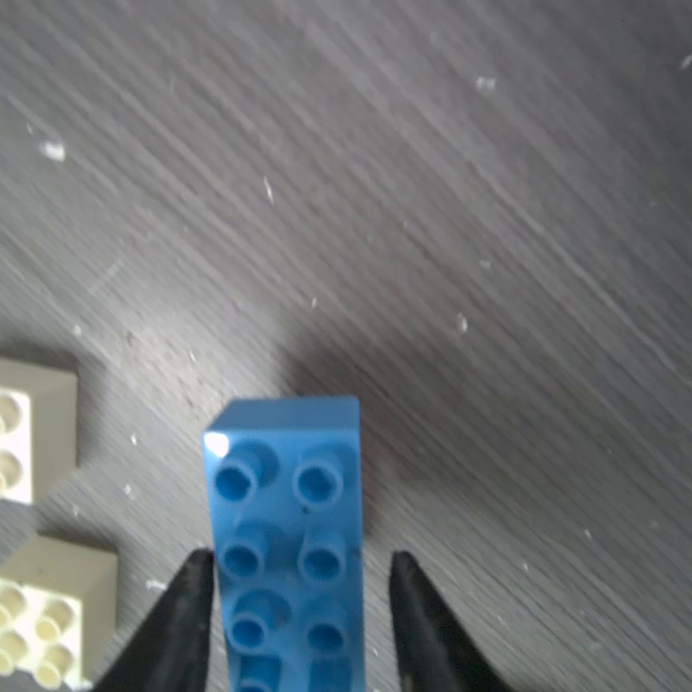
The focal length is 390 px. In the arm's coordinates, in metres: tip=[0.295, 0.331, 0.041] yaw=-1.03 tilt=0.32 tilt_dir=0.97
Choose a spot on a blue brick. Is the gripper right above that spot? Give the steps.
Blue brick: at (285, 480)
Spot straight below the gripper: (339, 572)
Offset right in the picture ≈ -0.009 m
Offset up in the picture ≈ 0.030 m
Picture right, in the arm's axes = (cos(yaw), sin(yaw)) = (cos(-1.03), sin(-1.03)) = (0.515, -0.857)
Picture up, in the arm's axes = (-sin(yaw), cos(yaw)) = (0.857, 0.515)
Move = offset right × picture right + offset up × picture up = -0.009 × (0.515, -0.857) + 0.030 × (0.857, 0.515) = (0.021, 0.023) m
New position = tip + move = (0.295, 0.331) + (0.021, 0.023) = (0.316, 0.354) m
Length of the move = √(0.021² + 0.023²) = 0.031 m
Lined up (within 0.02 m)? 0.031 ≥ 0.02, so no
